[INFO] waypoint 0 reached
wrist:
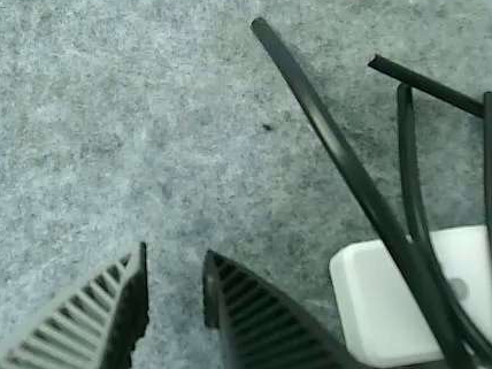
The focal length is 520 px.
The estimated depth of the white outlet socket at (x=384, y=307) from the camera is 4.6 inches.
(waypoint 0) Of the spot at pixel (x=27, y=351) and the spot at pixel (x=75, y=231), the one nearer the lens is the spot at pixel (x=27, y=351).
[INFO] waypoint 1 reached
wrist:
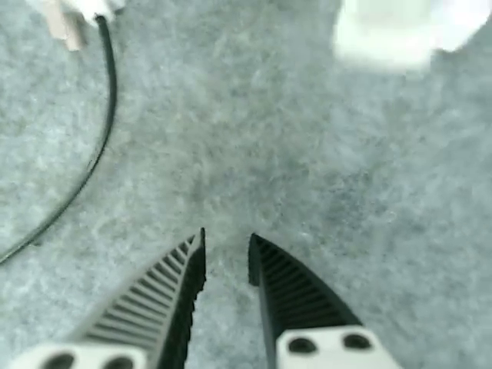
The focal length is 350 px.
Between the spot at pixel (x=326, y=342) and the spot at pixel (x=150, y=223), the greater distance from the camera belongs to the spot at pixel (x=150, y=223).
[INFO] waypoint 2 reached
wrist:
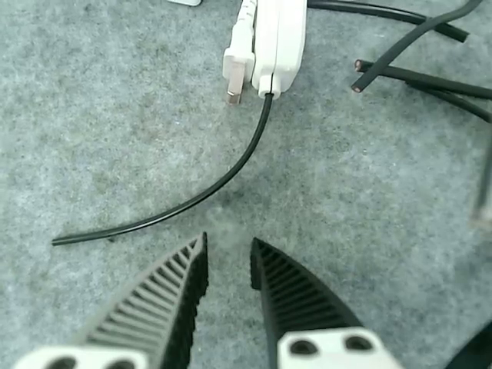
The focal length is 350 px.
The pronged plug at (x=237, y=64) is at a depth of 5.5 inches.
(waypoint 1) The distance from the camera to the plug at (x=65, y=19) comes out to 5.0 inches.
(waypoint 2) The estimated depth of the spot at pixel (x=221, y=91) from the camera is 5.9 inches.
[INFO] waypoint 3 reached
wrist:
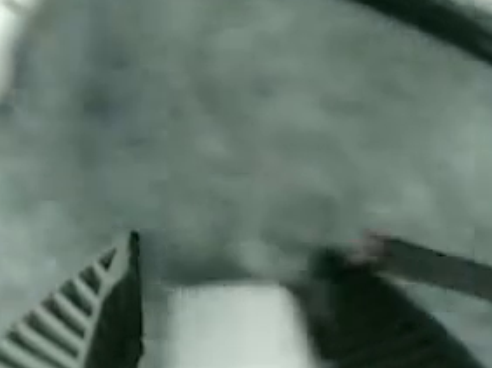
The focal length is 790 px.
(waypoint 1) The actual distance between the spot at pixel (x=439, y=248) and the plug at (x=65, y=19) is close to 6.0 inches.
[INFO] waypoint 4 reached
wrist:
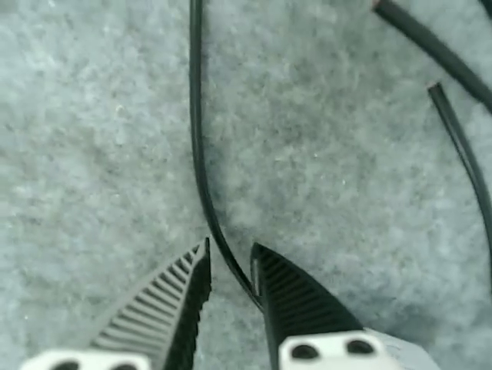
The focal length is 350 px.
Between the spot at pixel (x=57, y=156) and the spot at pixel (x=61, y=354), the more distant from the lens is the spot at pixel (x=57, y=156).
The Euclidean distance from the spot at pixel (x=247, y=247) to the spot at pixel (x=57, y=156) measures 2.5 inches.
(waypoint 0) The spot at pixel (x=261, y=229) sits 5.3 inches from the camera.
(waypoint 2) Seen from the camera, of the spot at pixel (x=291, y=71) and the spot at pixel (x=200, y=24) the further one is the spot at pixel (x=200, y=24).
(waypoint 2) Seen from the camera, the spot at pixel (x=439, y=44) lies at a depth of 6.2 inches.
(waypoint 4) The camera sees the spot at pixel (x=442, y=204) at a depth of 4.6 inches.
